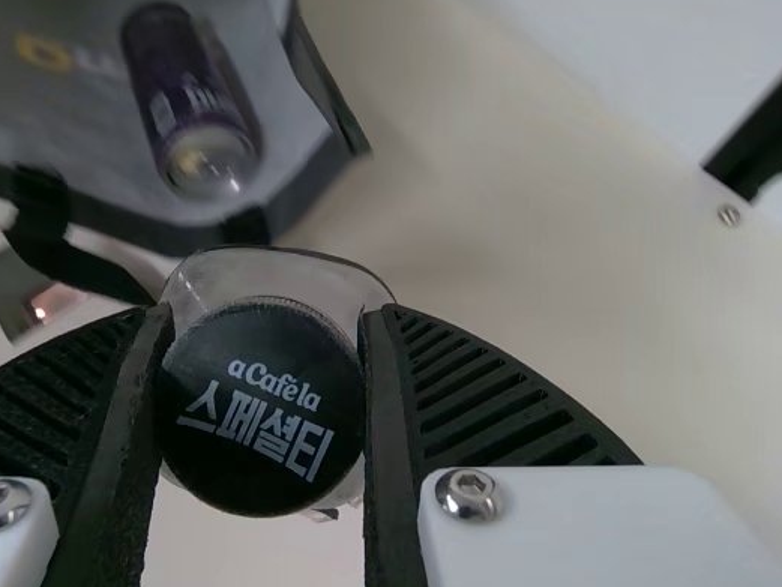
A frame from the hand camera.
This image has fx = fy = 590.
Query: Judging by the image, how wide do you think the purple can at <198, 137> is?
A: 0.055 m
B: 0.121 m
Result: A
Query: What depth does the camera see the purple can at <198, 137> at?
A: 0.499 m
B: 0.730 m
C: 0.341 m
D: 0.233 m
Result: C
